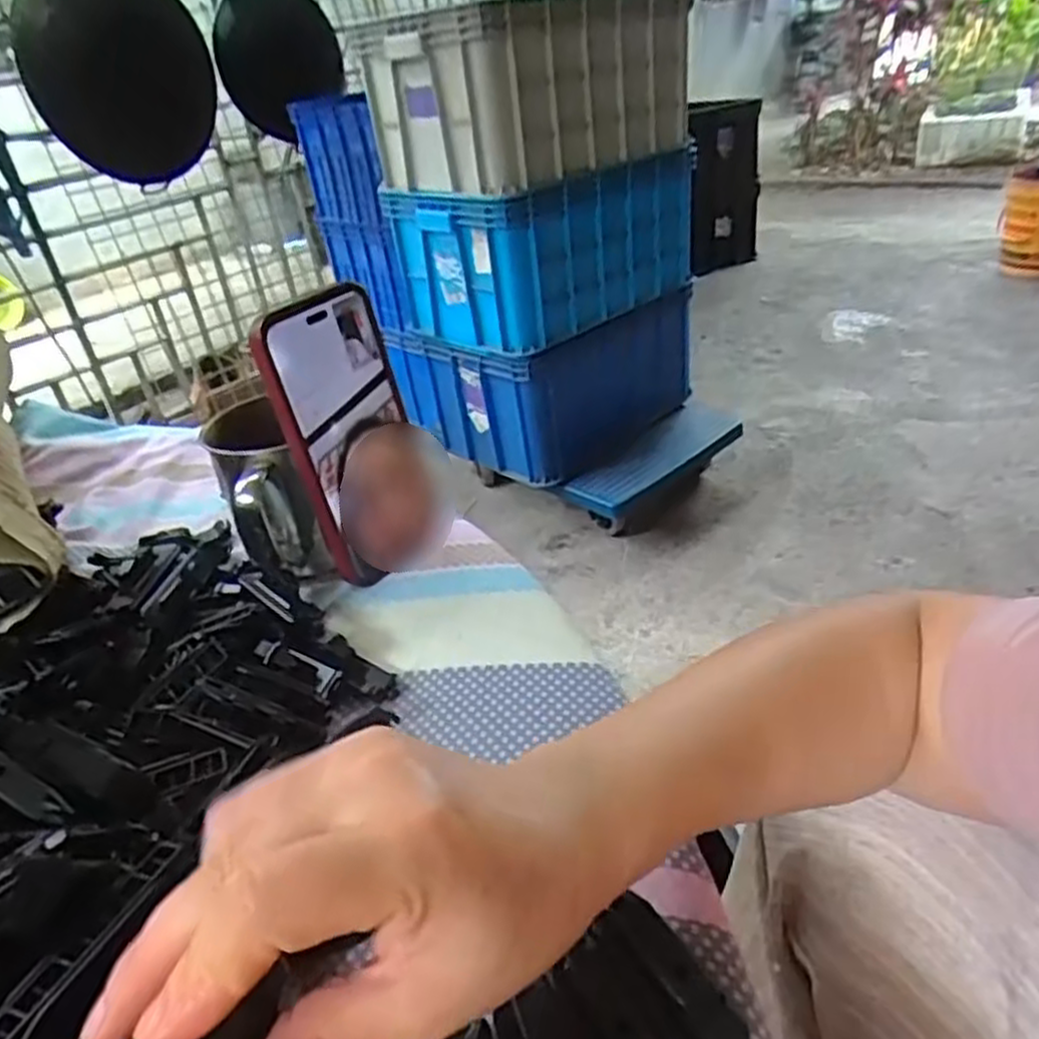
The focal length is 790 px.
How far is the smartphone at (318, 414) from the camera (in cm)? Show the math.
Edges: (273, 310), (377, 581)
Physical size parallel to the image plane: about 16.1 cm
Size in pixels = sqrt((377 - 273)^2 + (581 - 310)^2) = 290 px
Distance from the camera = focal length * physical size / size in pixels = 790 * 16.1 / 290 = 43.9 cm
